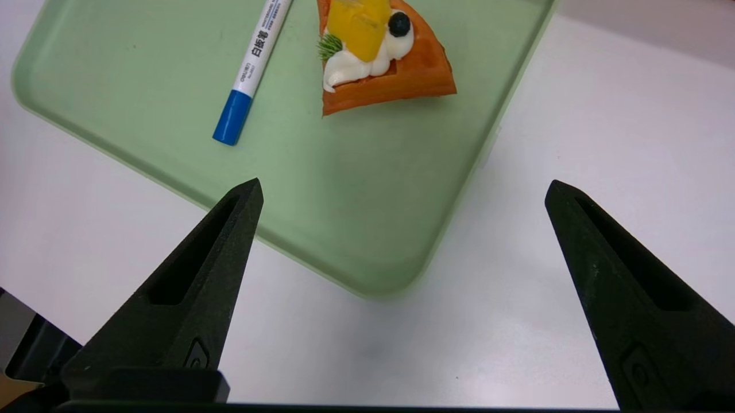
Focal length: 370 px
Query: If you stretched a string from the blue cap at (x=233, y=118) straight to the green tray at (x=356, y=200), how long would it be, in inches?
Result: My estimate is 4.2 in.
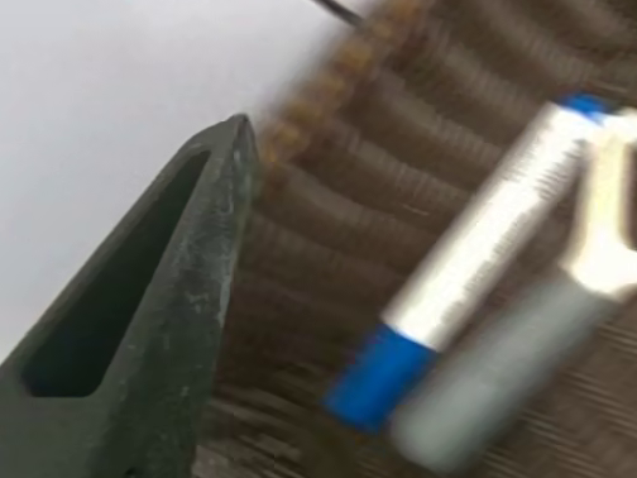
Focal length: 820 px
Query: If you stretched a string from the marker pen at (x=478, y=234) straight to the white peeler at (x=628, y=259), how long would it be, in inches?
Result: My estimate is 2.2 in.
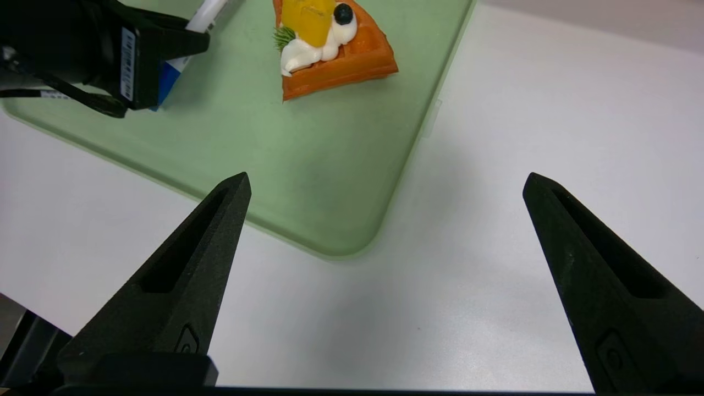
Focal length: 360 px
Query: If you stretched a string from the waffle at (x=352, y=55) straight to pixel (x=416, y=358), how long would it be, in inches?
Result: My estimate is 8.3 in.
